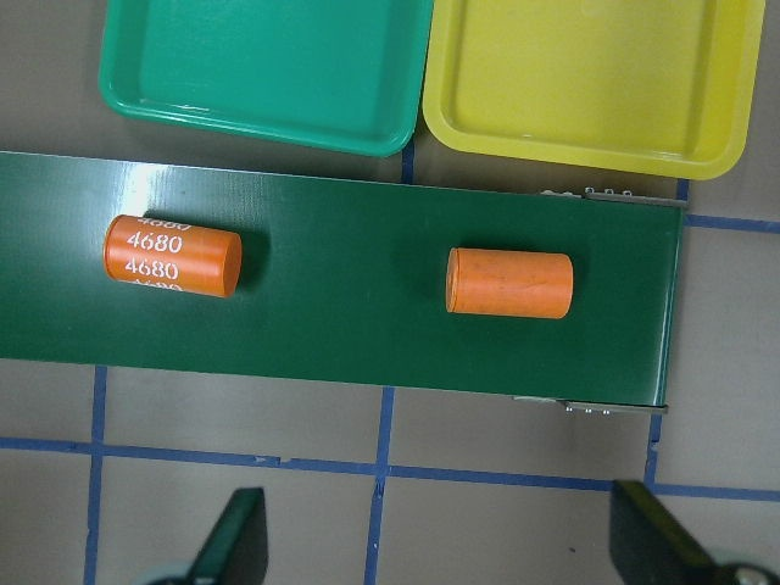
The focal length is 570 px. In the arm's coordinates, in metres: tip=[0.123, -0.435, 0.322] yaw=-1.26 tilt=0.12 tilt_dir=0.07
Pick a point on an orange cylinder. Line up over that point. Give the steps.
Orange cylinder: at (152, 252)
Going straight down, the gripper lands at: (400, 371)
Gap right in the image ≈ -0.168 m
Gap up in the image ≈ 0.090 m
Image right, in the arm's axes = (cos(yaw), sin(yaw)) = (cos(-1.26), sin(-1.26)) = (0.306, -0.952)
Image up, in the arm's axes = (-sin(yaw), cos(yaw)) = (0.952, 0.306)
Move = gap right × image right + gap up × image up = -0.168 × (0.306, -0.952) + 0.090 × (0.952, 0.306) = (0.034, 0.187) m
Goal = tip + move = (0.123, -0.435) + (0.034, 0.187) = (0.157, -0.248) m
Distance to move = √(0.034² + 0.187²) = 0.190 m
Lined up before moving (within 0.02 m)? 0.190 ≥ 0.02, so no
